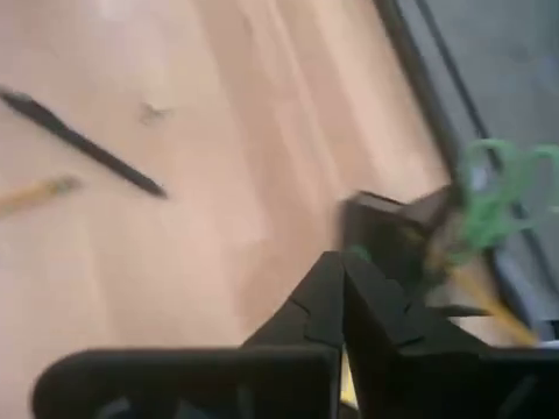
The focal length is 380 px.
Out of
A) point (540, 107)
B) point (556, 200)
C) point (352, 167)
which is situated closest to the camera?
point (352, 167)

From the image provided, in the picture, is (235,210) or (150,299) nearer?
(150,299)

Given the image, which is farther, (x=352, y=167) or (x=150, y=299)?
(x=352, y=167)

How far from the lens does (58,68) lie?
0.329m

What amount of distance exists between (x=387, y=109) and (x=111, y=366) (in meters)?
0.447

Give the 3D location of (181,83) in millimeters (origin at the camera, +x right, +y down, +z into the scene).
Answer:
(-91, -118, 361)

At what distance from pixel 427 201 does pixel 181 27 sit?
0.292m

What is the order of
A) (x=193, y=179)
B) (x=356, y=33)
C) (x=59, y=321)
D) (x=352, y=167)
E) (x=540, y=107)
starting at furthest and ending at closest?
1. (x=540, y=107)
2. (x=356, y=33)
3. (x=352, y=167)
4. (x=193, y=179)
5. (x=59, y=321)

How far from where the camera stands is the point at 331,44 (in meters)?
0.437

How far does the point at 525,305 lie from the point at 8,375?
0.429 metres

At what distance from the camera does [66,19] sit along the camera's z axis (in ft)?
1.125

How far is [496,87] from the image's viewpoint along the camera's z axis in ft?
5.940

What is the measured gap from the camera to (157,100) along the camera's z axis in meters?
0.349

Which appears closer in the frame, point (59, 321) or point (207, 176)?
point (59, 321)

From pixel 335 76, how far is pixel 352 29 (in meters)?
0.079

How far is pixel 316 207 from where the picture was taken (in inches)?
14.64

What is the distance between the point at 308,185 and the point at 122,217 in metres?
0.168

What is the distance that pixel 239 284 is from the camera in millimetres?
327

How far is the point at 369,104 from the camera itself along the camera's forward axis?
0.431 metres

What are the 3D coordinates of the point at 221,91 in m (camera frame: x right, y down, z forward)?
(-0.055, -0.115, 0.373)

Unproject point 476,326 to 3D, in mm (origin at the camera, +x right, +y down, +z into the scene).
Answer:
(175, 104, 322)

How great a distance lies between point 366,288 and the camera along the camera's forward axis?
0.082 metres

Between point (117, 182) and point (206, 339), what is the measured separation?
0.146 metres
